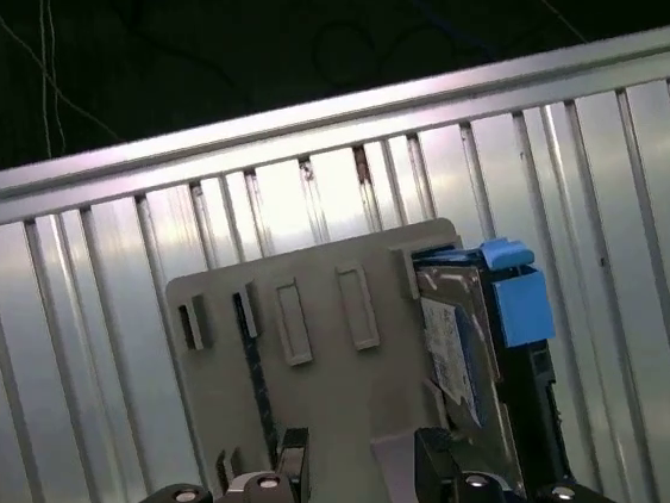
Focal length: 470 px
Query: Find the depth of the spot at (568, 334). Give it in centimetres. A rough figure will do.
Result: The camera is 34 centimetres from the spot at (568, 334).
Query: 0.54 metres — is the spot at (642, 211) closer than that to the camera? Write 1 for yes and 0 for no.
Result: 1
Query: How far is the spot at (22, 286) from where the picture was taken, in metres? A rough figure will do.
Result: The spot at (22, 286) sits about 0.33 metres away.
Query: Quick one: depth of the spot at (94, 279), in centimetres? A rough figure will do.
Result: 33 centimetres, roughly.
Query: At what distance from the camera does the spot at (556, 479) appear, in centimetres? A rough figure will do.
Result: About 18 centimetres from the camera.
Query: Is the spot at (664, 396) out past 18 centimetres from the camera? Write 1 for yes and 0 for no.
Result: 1
